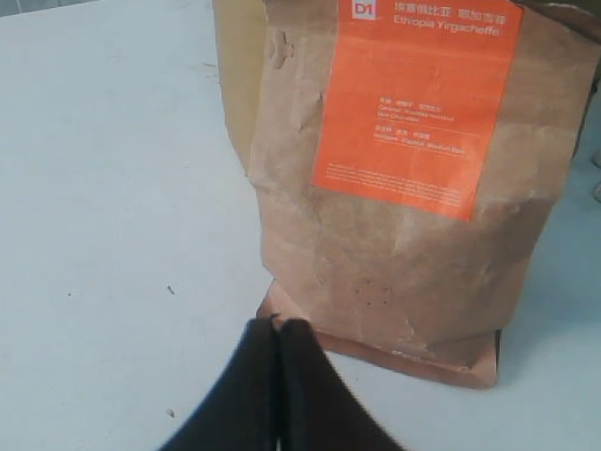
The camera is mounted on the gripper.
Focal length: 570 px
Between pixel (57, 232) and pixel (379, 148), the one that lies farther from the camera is pixel (57, 232).
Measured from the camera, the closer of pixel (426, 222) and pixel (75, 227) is pixel (426, 222).
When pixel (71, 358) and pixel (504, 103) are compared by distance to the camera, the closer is pixel (504, 103).
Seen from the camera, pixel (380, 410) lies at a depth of 26.2 centimeters.
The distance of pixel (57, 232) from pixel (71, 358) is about 10.3 centimeters.
